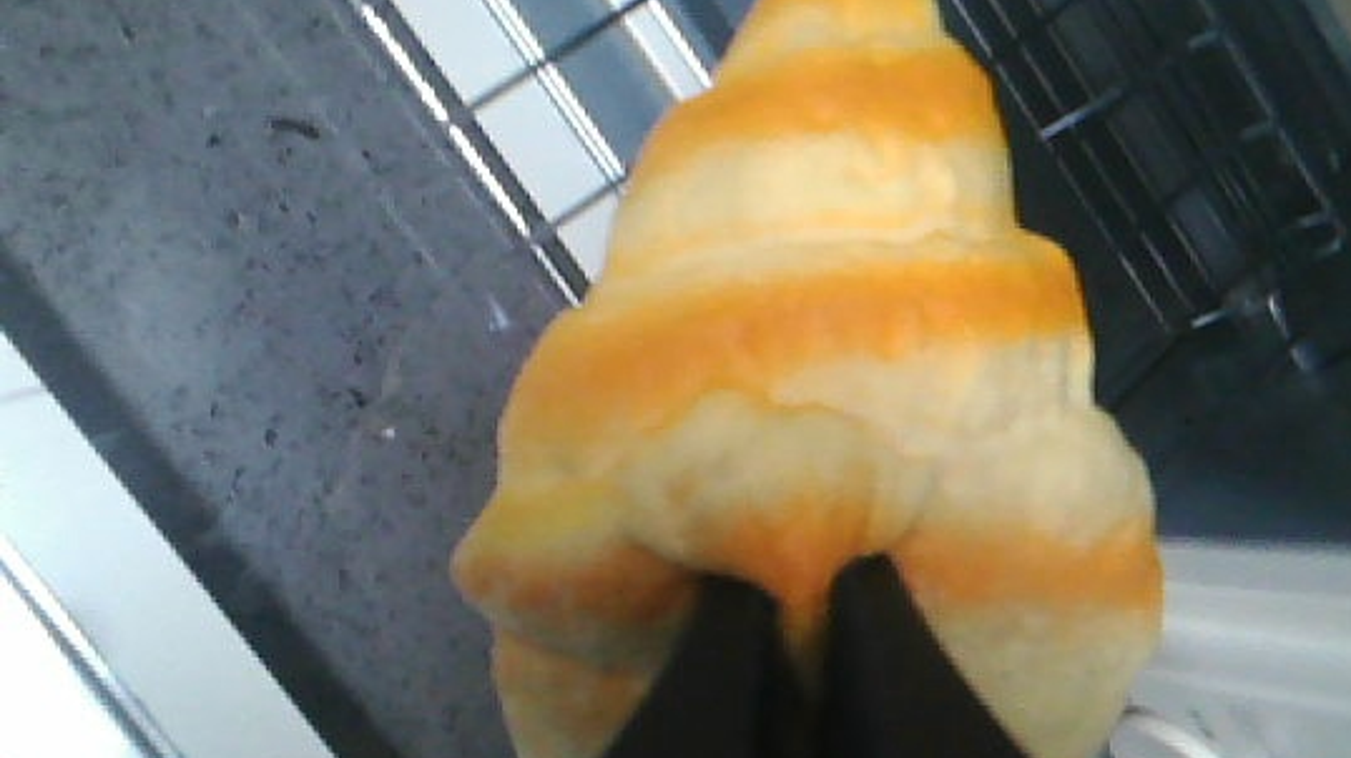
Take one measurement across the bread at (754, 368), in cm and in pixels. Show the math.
Actual size ≈ 6.0 cm
Opposite edges: (523, 368), (1093, 368)
Apparent size = 1093 - 523 = 570 px
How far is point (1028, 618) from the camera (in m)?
0.115
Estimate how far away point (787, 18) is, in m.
0.136
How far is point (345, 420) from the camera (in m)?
0.257
